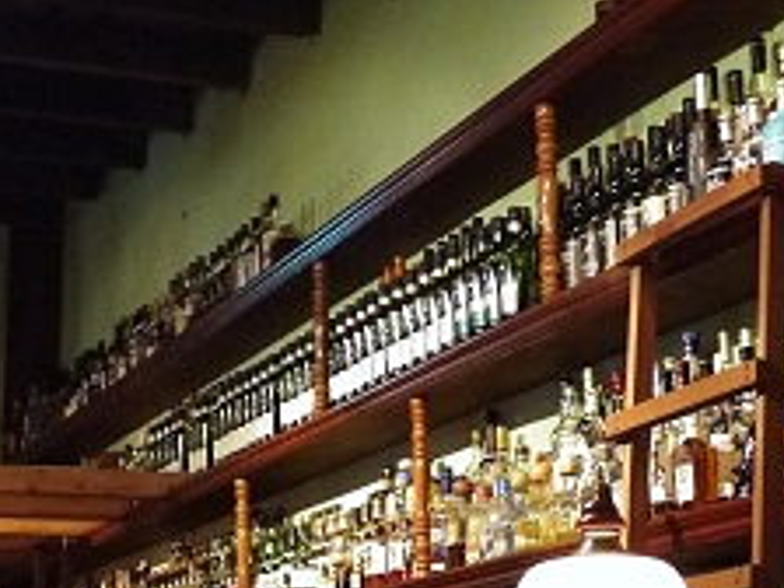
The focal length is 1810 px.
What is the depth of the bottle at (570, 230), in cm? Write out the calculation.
Opposite edges: (572, 156), (572, 285)
Real size ≈ 26.2 cm
Size in pixels = 285 − 156 = 129 px
Distance = focal length × real size ÷ size in pixels = 1810 × 26.2 ÷ 129 = 367.6 cm
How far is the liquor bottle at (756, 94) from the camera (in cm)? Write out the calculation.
Opposite edges: (762, 38), (751, 168)
Real size ≈ 23.6 cm
Size in pixels = √((762 − 751)² + (168 − 38)²) = 130 px
Distance = focal length × real size ÷ size in pixels = 1810 × 23.6 ÷ 130 = 328.6 cm
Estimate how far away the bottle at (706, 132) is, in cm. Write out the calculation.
Opposite edges: (703, 70), (702, 196)
Real size ≈ 25.5 cm
Size in pixels = √((703 − 702)² + (196 − 70)²) = 126 px
Distance = focal length × real size ÷ size in pixels = 1810 × 25.5 ÷ 126 = 366.3 cm
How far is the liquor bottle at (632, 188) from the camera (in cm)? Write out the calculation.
Opposite edges: (634, 134), (629, 240)
Real size ≈ 23.2 cm
Size in pixels = √((634 − 629)² + (240 − 134)²) = 106 px
Distance = focal length × real size ÷ size in pixels = 1810 × 23.2 ÷ 106 = 396.2 cm
